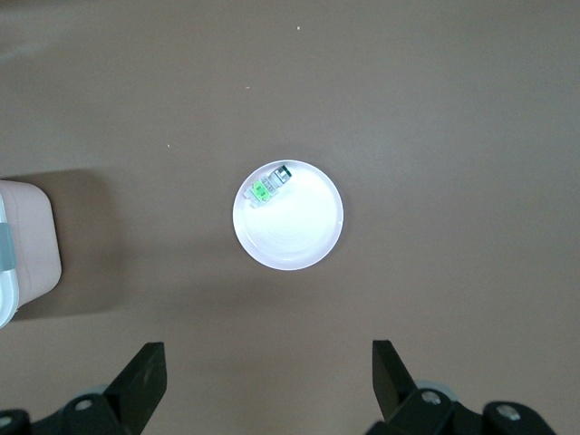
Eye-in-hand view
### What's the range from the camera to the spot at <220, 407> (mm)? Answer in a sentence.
The estimated depth of the spot at <220, 407> from the camera is 638 mm.

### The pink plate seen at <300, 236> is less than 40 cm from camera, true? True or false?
false

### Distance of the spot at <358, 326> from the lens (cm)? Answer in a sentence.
The estimated depth of the spot at <358, 326> from the camera is 61.6 cm.

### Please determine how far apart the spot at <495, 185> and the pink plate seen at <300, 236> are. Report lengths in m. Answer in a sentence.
The spot at <495, 185> and the pink plate seen at <300, 236> are 0.340 m apart.

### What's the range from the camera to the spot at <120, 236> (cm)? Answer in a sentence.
The range from the camera to the spot at <120, 236> is 61.9 cm.

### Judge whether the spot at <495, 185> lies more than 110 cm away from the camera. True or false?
false

